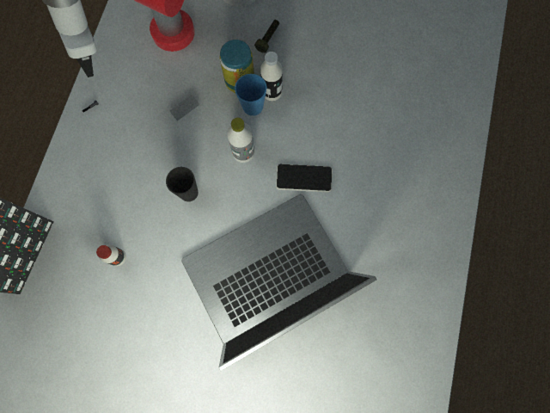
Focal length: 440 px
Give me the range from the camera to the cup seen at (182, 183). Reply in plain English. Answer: The cup seen at (182, 183) lies at roughly 112.4 centimetres from the camera.
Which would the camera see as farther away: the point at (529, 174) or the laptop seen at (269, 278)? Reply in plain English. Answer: Between the point at (529, 174) and the laptop seen at (269, 278), the object deeper in the scene is the point at (529, 174).
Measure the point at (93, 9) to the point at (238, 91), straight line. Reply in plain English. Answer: The distance of the point at (93, 9) from the point at (238, 91) is about 156.7 centimetres.
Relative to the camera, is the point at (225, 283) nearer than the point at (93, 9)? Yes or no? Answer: yes
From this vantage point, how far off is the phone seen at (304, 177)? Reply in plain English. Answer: Seen from the camera, the phone seen at (304, 177) lies at a depth of 113.8 centimetres.
